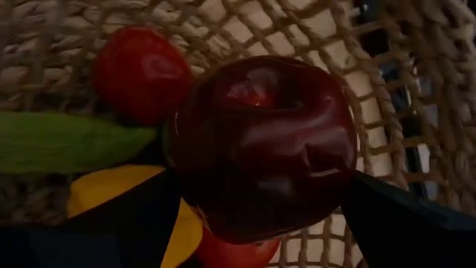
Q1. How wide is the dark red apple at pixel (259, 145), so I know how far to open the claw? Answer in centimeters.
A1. Roughly 6.6 cm

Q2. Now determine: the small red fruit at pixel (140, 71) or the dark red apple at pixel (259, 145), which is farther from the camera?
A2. The small red fruit

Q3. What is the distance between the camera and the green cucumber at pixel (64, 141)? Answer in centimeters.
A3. Roughly 14.4 cm

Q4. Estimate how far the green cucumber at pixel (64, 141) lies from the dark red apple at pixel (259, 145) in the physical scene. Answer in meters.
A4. Roughly 0.131 m

